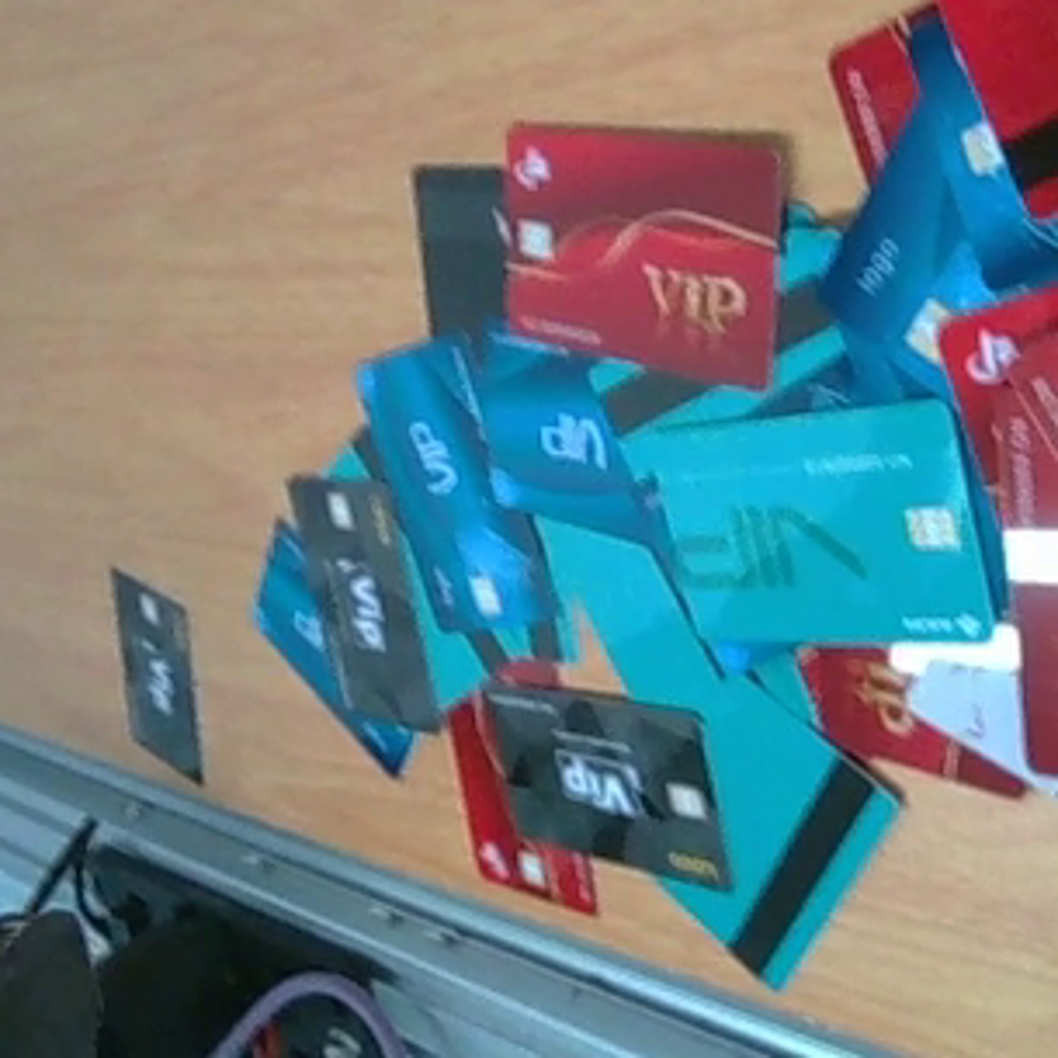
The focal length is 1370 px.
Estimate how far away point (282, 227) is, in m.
0.420
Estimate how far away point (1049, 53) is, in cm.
24.5
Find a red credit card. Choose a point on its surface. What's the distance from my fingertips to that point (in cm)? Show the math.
Where the fingertips would meet: pixel (592, 983), depth ≈ 9.5 cm
Red credit card: pixel (643, 234), depth ≈ 32.4 cm
Forward = object depth − fingertip depth = 32.4 − 9.5 = 22.9 cm
Right of the fingertips ≈ 1.4 cm
Down from the fingertips ≈ -9.7 cm
Total distance = √(forward² + right² + down²) = √(22.9² + 1.4² + (-9.7)²) = 24.9 cm
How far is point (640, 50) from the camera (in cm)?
31.3
